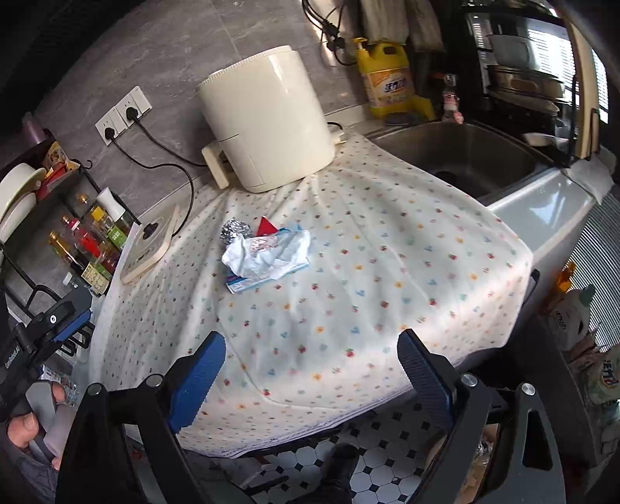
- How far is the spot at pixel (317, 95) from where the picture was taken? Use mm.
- About 519 millimeters.
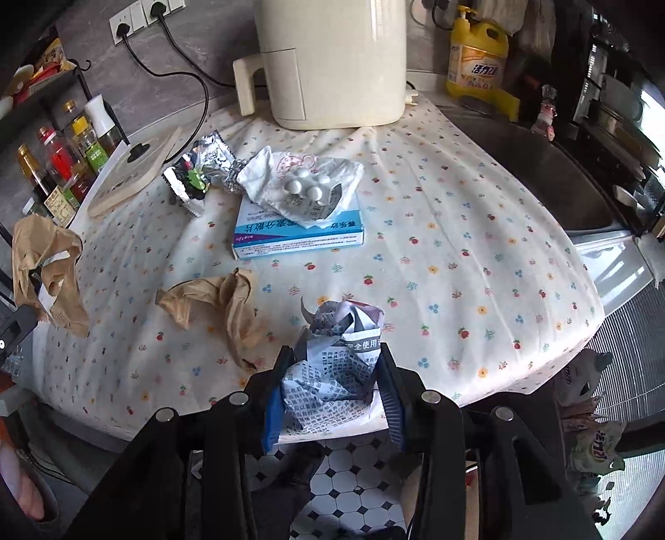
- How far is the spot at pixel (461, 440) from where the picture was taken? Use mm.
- About 55 millimeters.
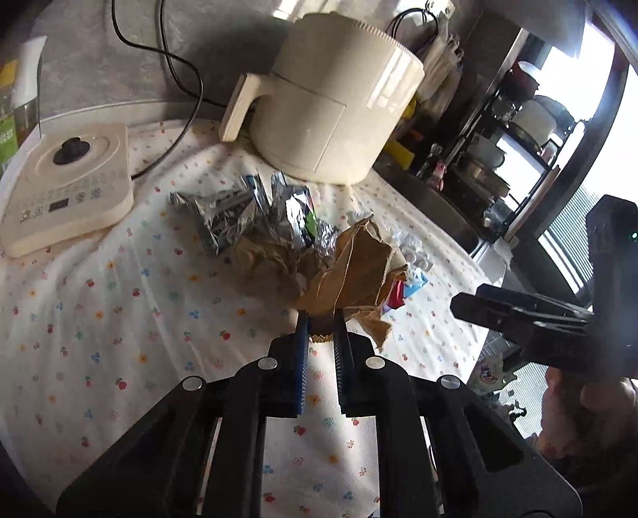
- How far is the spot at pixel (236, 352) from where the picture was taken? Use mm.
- About 159 millimeters.
